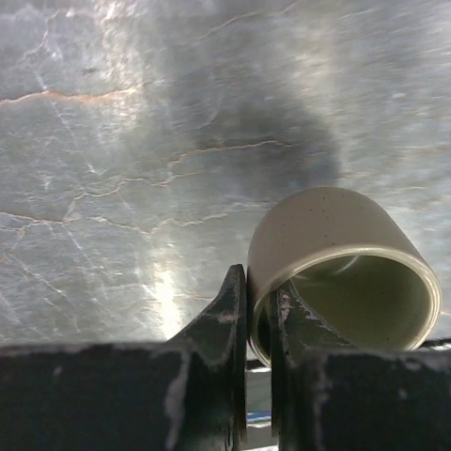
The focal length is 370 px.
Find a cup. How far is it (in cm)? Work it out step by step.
Pixel: (326, 239)
Opposite edges: (248, 281), (425, 262)
Size in the image = sqrt((425 - 248)**2 + (281 - 262)**2) = 178 px
Physical size ~ 5.9 cm
Distance from the camera = focal length * physical size / size in the image = 370 * 5.9 / 178 = 12.3 cm
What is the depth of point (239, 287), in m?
0.12
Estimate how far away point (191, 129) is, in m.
0.15
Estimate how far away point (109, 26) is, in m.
0.13
